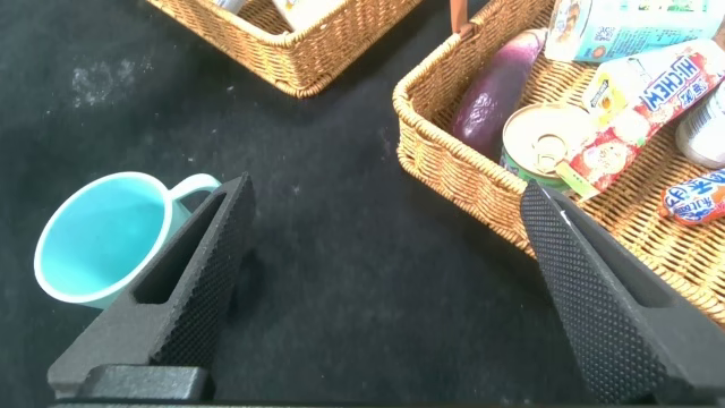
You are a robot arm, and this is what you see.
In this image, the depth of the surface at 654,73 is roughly 25.0 cm.
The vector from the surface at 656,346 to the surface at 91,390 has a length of 10.4 cm.
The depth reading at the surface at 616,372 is 8.0 cm.
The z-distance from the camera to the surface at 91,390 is 6.3 cm.
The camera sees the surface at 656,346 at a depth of 7.0 cm.
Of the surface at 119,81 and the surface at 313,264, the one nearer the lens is the surface at 313,264.
